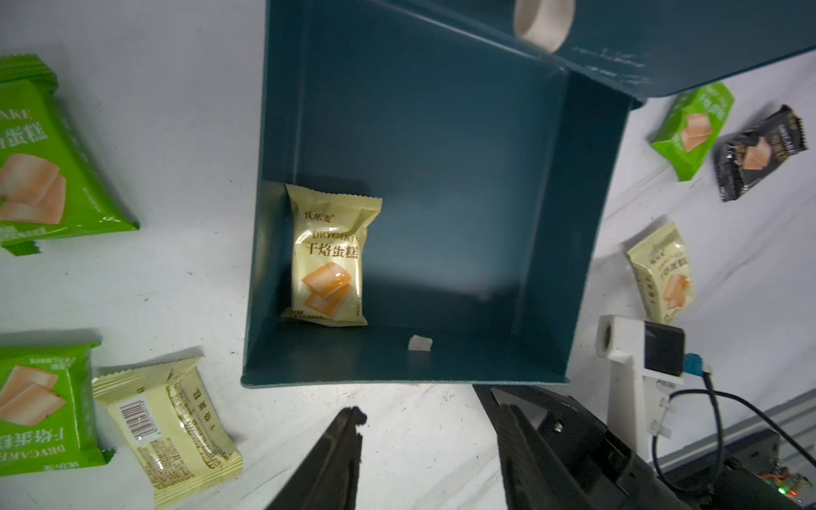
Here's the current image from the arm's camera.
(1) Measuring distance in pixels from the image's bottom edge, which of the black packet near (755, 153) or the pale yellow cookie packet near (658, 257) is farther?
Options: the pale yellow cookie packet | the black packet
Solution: the black packet
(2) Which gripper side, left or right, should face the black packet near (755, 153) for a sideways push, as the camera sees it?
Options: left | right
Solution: right
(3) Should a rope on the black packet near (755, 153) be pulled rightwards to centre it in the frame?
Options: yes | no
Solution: no
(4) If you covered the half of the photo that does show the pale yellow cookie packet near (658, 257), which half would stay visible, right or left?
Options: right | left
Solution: left
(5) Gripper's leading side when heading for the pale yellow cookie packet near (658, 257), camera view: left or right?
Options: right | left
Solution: right
